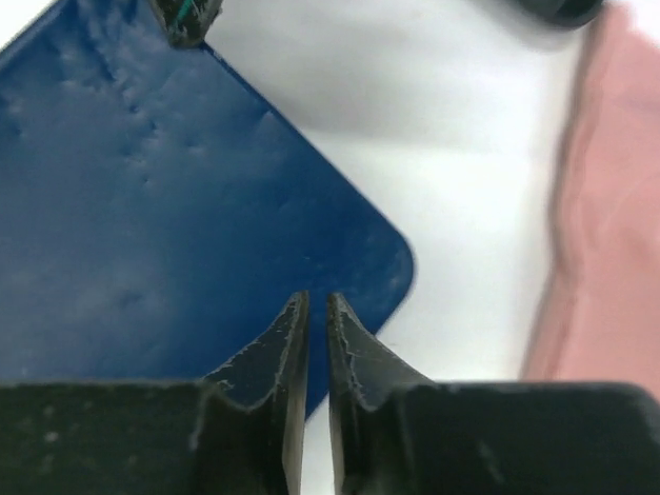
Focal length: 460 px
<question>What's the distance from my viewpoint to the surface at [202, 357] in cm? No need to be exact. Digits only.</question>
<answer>19</answer>
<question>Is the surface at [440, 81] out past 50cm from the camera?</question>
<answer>No.</answer>
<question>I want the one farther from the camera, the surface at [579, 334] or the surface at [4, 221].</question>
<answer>surface at [579, 334]</answer>
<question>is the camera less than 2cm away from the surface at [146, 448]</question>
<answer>No.</answer>
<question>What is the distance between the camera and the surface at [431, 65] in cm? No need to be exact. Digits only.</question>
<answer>28</answer>
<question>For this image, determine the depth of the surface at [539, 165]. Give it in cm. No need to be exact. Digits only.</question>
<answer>32</answer>
